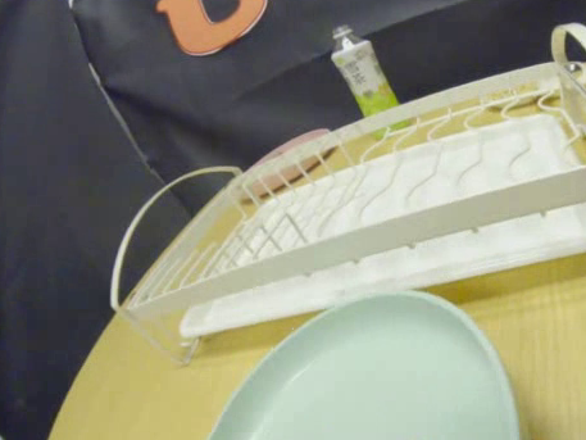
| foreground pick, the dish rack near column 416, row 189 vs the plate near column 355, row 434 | plate |
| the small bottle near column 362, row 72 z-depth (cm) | 58.2 |
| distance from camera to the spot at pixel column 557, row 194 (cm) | 15.1 |
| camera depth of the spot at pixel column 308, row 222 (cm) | 45.6 |
